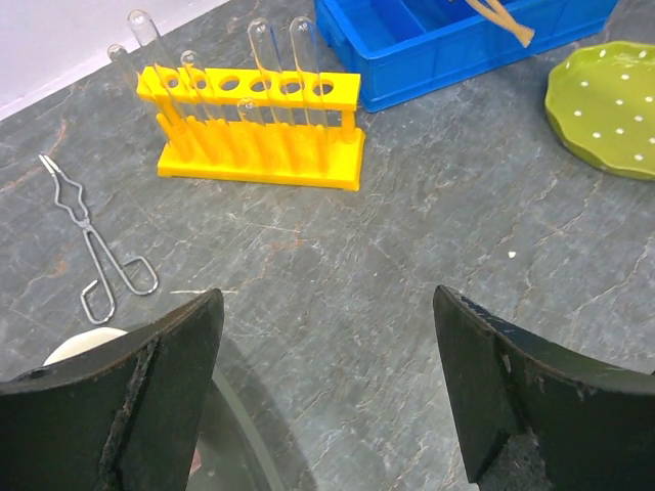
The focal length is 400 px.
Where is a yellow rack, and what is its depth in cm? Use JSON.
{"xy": [215, 148], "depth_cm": 45.2}
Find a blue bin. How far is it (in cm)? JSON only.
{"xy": [410, 48], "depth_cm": 41.6}
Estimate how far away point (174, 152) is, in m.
0.466
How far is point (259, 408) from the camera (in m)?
0.352
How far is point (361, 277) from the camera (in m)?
0.397
